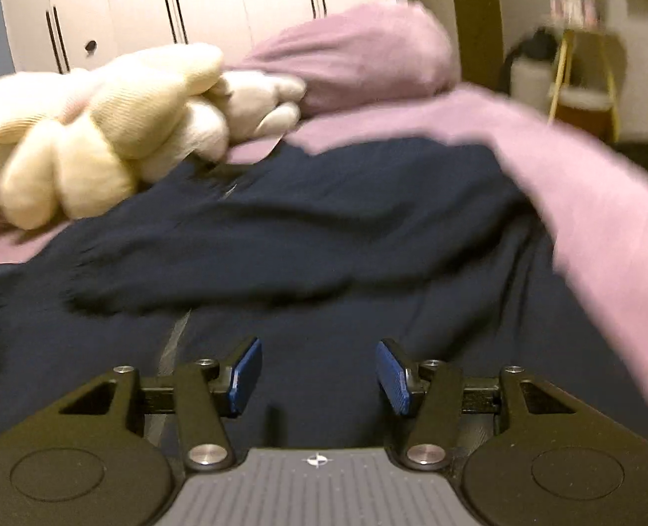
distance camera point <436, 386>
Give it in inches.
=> ~3.2 inches
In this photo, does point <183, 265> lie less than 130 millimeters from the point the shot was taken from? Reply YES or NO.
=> NO
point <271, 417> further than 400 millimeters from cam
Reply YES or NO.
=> NO
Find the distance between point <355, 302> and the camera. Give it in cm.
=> ~23.3 centimeters
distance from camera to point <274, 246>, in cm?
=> ~31.1 centimeters
